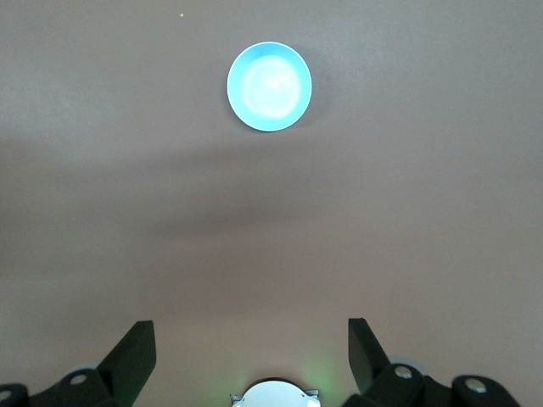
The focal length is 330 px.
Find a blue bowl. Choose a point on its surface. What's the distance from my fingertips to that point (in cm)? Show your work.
Where the fingertips would meet: pixel (252, 324), depth ≈ 16.4 cm
Blue bowl: pixel (268, 85), depth ≈ 49.6 cm
Forward = object depth - fingertip depth = 49.6 - 16.4 = 33.2 cm
Right of the fingertips ≈ 0.3 cm
Down from the fingertips ≈ -24.1 cm
Straight-line distance = √(forward² + right² + down²) = √(33.2² + 0.3² + (-24.1)²) = 41.0 cm
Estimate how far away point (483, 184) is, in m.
0.53
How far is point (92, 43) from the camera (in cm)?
49.4
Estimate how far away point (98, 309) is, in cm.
64.3
